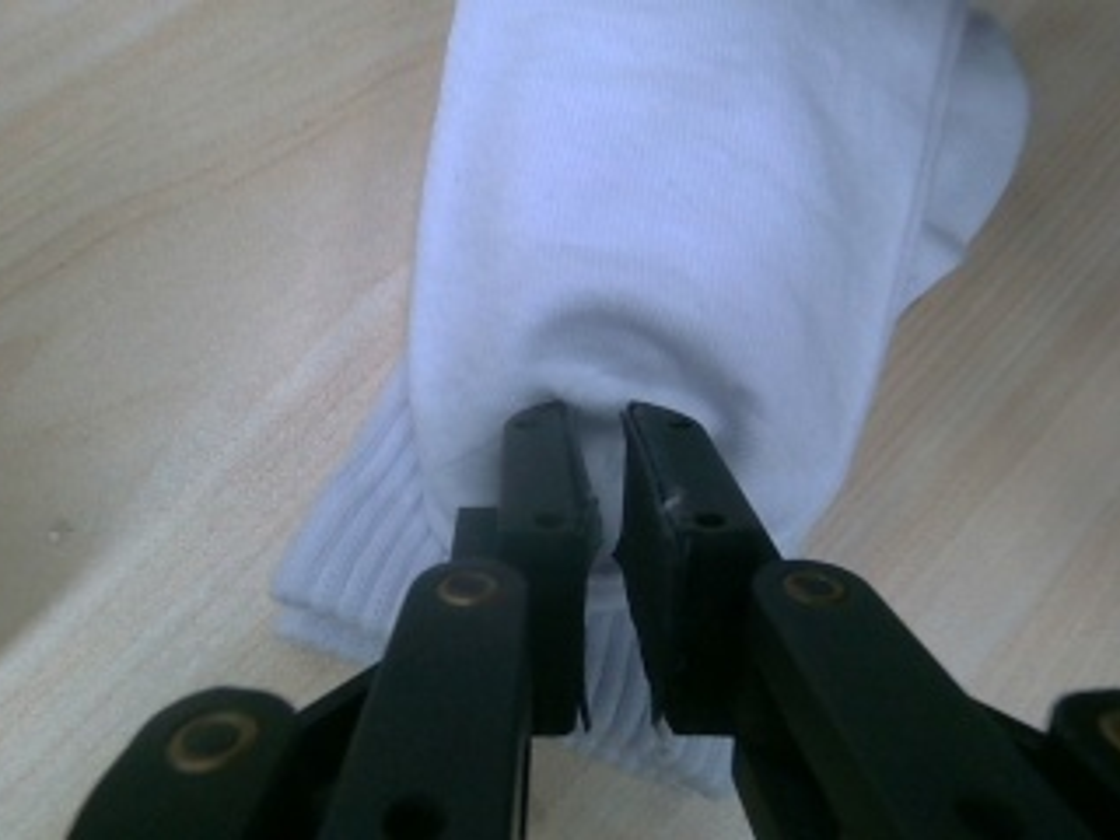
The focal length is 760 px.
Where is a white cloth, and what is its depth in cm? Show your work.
Pixel: (719, 166)
Endpoints: (416, 253), (870, 398)
Size in the image = sqrt((870 - 416)**2 + (398 - 253)**2) = 477 px
Real size ~ 6.2 cm
Depth = focal length * real size / size in the image = 760 * 6.2 / 477 = 9.9 cm
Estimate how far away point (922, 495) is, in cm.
14.3
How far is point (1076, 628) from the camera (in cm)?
14.4
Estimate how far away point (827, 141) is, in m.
0.098
